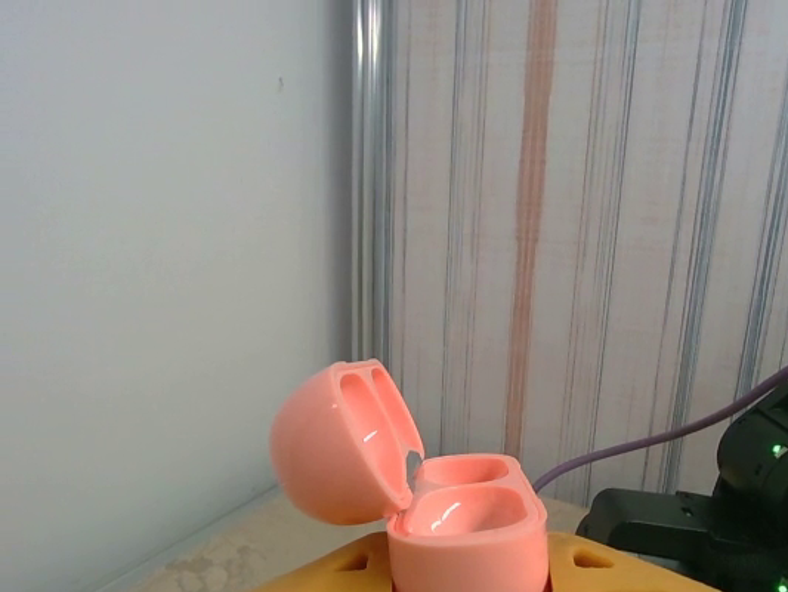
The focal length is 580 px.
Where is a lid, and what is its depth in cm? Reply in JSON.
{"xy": [343, 437], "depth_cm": 6.9}
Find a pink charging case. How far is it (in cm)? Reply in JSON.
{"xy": [464, 539], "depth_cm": 6.8}
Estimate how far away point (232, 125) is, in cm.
70.3
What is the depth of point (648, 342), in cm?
74.8
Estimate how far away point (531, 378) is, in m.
0.827
